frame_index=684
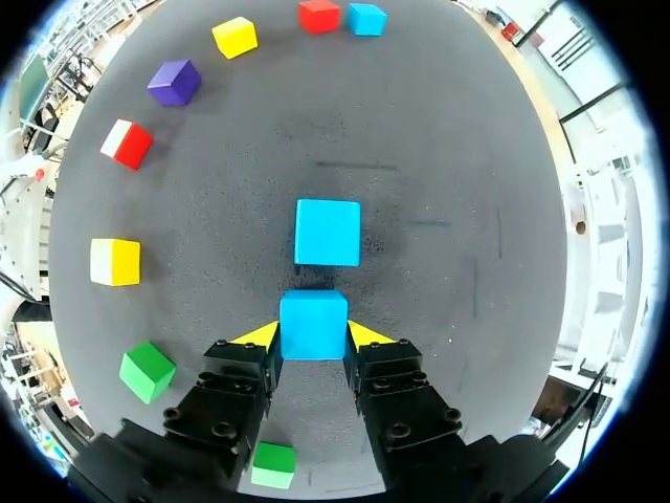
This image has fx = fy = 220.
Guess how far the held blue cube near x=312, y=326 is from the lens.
9.1 cm
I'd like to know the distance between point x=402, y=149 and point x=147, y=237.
19.2 cm
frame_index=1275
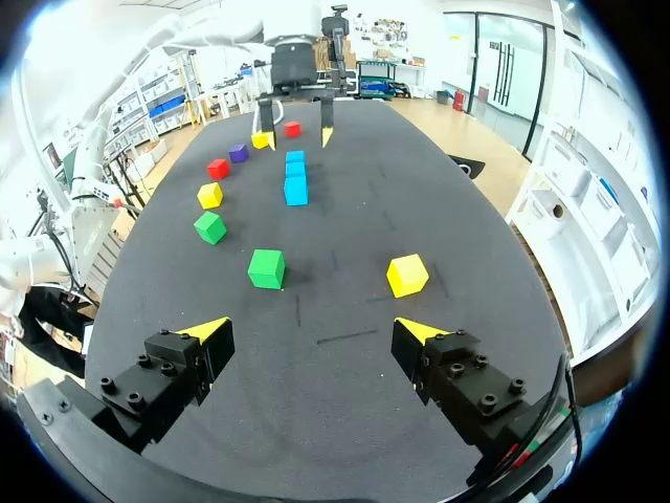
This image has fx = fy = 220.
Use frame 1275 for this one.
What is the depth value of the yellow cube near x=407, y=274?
19.9 cm
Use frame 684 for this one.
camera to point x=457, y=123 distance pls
14.3 cm
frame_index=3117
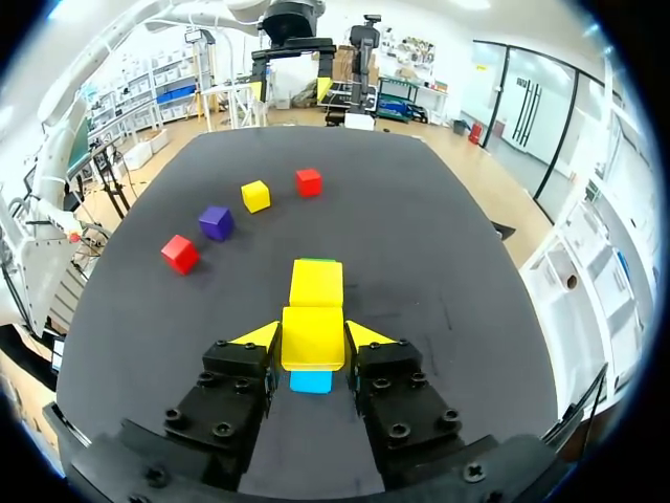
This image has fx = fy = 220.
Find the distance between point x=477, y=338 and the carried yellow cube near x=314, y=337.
20.8 cm
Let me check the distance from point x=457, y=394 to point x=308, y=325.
17.9 cm
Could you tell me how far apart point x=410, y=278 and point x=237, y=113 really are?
298.1 cm
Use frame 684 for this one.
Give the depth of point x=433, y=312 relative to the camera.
13.1 cm
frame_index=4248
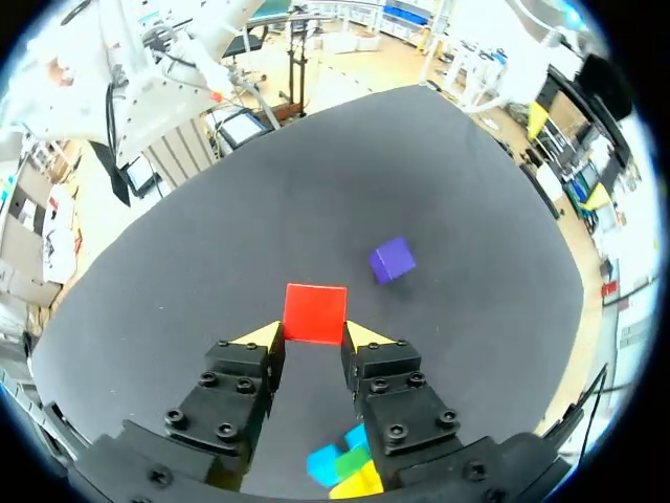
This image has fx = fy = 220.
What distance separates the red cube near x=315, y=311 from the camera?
11.4 cm
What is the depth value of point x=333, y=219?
22.7 cm
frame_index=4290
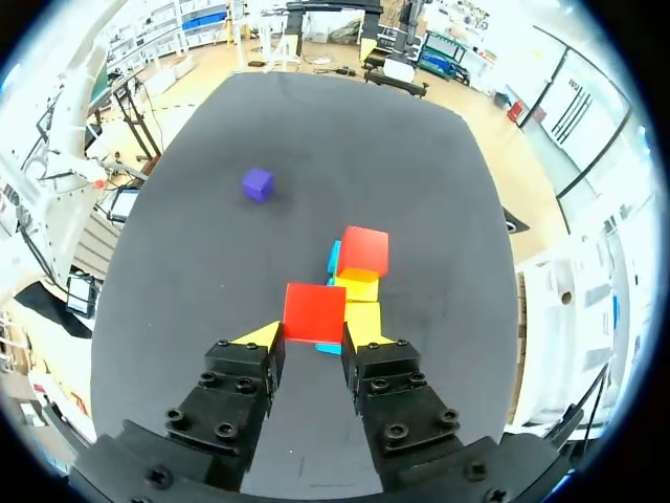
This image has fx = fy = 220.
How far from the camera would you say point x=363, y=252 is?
14.3 cm
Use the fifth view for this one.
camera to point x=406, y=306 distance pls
24.9 cm
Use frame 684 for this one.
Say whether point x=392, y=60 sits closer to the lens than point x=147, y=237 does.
no
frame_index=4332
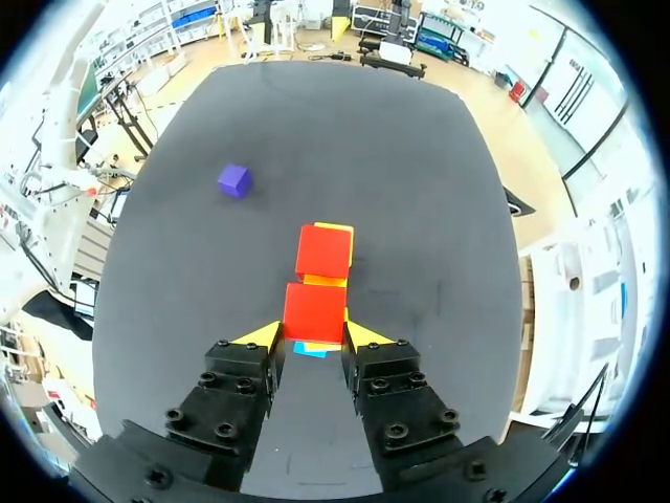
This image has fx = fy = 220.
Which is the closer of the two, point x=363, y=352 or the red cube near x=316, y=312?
point x=363, y=352
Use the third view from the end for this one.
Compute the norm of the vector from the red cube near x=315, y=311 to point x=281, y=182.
16.9 cm
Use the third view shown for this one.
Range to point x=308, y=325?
10.6 cm
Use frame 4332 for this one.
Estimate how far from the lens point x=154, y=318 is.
21.2 cm
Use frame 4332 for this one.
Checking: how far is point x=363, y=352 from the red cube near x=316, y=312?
3.6 cm
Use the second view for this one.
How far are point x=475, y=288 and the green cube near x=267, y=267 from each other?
23.7 cm
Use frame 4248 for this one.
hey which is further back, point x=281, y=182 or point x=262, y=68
point x=262, y=68
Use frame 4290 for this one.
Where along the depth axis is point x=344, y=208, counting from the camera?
29.6 cm
